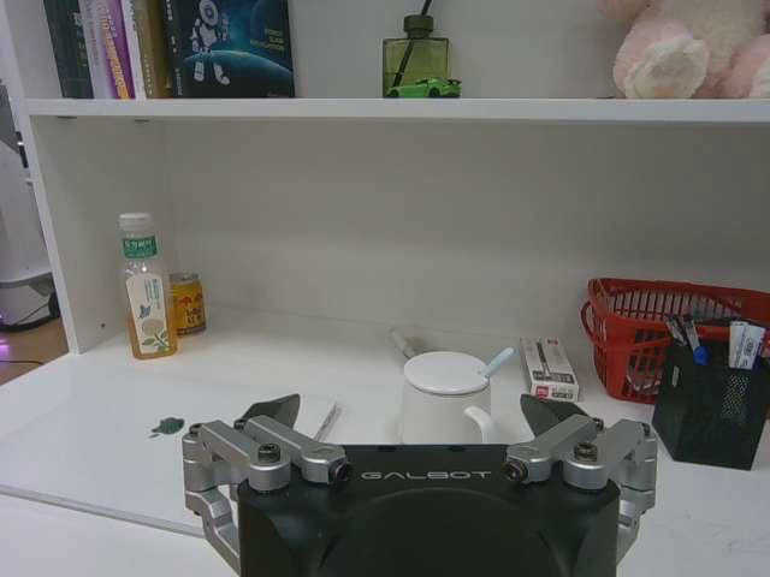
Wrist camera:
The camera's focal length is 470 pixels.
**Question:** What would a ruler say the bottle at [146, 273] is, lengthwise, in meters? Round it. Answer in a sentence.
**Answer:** Taking its longest dimension, the bottle at [146, 273] measures about 0.20 m.

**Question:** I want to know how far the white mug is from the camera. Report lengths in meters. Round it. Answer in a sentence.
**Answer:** The depth at the white mug is 0.42 m.

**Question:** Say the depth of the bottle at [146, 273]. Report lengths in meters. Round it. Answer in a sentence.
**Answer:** The camera is separated from the bottle at [146, 273] by 0.63 m.

